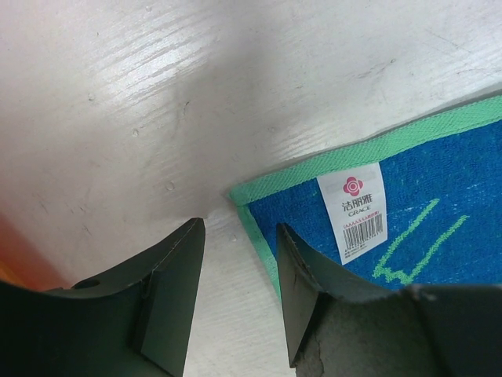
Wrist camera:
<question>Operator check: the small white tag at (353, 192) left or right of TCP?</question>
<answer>Looks like right.</answer>
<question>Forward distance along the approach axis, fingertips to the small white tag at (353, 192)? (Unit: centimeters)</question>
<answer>1.8 centimeters or so.</answer>
